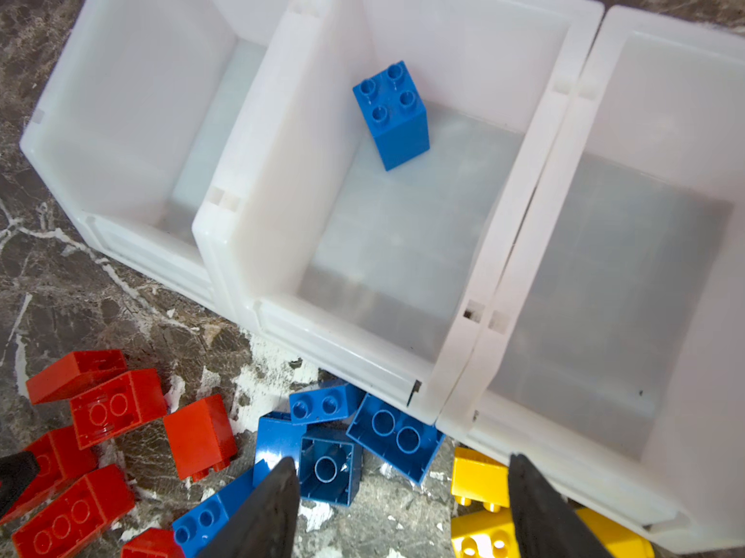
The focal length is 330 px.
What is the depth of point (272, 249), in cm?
17.2
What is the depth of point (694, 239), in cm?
18.2
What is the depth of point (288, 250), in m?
0.188
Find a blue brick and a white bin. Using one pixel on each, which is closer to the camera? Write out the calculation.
Blue brick: at (389, 99), depth ≈ 17.5 cm
White bin: at (344, 251), depth ≈ 21.3 cm
Comparison: 17.5 < 21.3
Closer to the camera: blue brick
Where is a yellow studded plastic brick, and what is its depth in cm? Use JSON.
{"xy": [479, 474], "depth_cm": 17.6}
